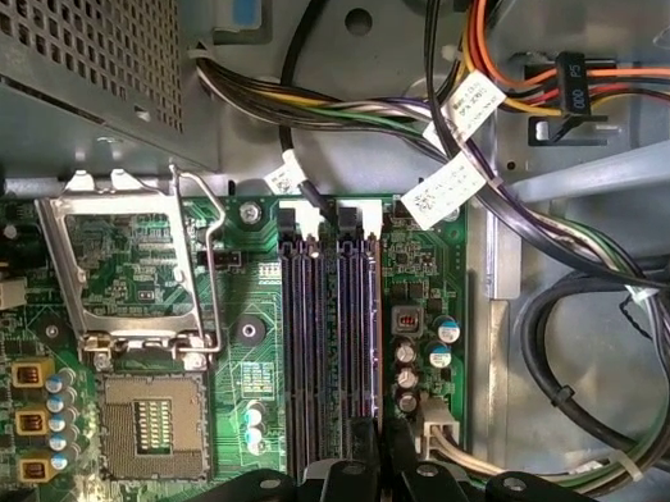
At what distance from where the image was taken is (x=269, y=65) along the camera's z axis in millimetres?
193

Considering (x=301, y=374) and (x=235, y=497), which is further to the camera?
(x=301, y=374)

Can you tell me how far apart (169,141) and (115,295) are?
0.246 feet

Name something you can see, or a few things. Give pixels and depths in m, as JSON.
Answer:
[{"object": "empty processor socket", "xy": [153, 427], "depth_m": 0.190}]

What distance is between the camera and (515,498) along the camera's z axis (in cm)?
9.6

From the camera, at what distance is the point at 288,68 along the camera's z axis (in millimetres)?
189

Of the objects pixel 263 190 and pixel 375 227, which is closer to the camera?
pixel 375 227

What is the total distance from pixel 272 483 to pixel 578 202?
15.1 cm

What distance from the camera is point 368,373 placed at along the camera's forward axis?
0.588 ft

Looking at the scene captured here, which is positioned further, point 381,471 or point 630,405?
point 630,405

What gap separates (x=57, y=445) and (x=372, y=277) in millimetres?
132

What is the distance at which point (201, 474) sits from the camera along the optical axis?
0.190 m

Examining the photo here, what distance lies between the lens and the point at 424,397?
18.1 centimetres

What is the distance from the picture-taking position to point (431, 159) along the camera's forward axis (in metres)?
0.192

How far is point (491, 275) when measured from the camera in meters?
0.191

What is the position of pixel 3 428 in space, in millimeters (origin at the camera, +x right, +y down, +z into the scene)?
(-128, 69, 192)

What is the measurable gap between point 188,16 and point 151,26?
0.036 metres

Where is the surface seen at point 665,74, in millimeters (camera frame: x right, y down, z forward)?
(110, -58, 167)
